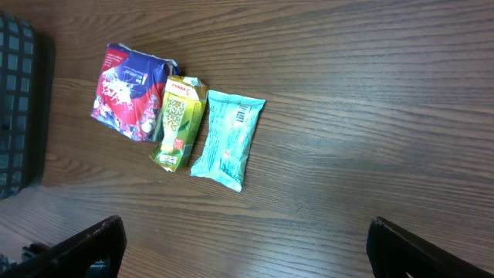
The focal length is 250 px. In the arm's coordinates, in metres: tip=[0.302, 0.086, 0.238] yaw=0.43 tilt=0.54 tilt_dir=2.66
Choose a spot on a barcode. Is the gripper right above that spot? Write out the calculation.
Barcode: at (242, 107)
Spot straight below the gripper: (311, 163)
Error right in the image ≈ -0.091 m
Error up in the image ≈ 0.075 m
Image right, in the arm's axes = (cos(yaw), sin(yaw)) = (cos(0.43), sin(0.43)) = (0.909, 0.417)
Image up, in the arm's axes = (-sin(yaw), cos(yaw)) = (-0.417, 0.909)
Move = error right * image right + error up * image up = -0.091 * (0.909, 0.417) + 0.075 * (-0.417, 0.909) = (-0.114, 0.030) m
Goal = tip + move = (0.302, 0.086) + (-0.114, 0.030) = (0.188, 0.116) m
Distance to move = sqrt((-0.114)^2 + 0.030^2) = 0.118 m
Lined up (within 0.02 m)? 0.118 >= 0.02, so no
